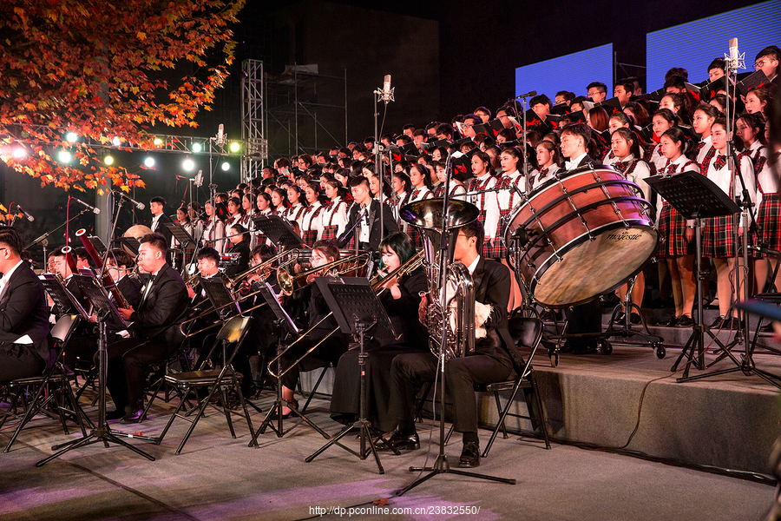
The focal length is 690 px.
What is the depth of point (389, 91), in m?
6.777
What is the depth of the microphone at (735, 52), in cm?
497.3
